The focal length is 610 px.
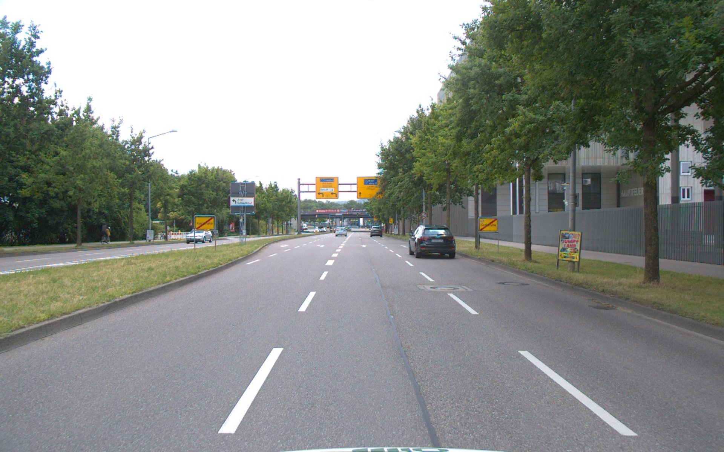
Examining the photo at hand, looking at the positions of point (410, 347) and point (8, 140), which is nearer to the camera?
point (410, 347)

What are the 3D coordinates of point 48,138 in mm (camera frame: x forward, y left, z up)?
(31331, 16443, 4117)

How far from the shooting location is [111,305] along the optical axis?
388 inches

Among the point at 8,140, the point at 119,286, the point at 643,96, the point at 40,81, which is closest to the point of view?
the point at 119,286

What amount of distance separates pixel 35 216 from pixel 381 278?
42.0 m

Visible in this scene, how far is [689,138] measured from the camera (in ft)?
52.6

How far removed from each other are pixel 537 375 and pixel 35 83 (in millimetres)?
34271

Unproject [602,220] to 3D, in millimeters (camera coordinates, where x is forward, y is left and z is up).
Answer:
(32848, -12659, 85)

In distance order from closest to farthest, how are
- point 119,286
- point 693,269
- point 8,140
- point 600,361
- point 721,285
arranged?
point 600,361 → point 119,286 → point 721,285 → point 693,269 → point 8,140

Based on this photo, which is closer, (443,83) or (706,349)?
(706,349)

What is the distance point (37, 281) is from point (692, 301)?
42.7 ft

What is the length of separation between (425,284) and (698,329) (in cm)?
681

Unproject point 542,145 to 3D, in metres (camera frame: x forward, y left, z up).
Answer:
(20.47, -5.88, 2.45)

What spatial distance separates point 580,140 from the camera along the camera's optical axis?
54.8 feet

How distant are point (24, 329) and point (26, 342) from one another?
0.53ft

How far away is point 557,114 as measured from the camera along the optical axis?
17.0 meters

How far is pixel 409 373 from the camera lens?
6.15 meters

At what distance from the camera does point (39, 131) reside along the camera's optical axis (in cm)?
3128

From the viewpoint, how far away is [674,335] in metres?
8.47

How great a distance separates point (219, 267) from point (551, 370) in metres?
13.6

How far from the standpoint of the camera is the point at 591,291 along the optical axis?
13.3 meters

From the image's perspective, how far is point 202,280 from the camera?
50.7 ft

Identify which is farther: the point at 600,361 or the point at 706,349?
the point at 706,349
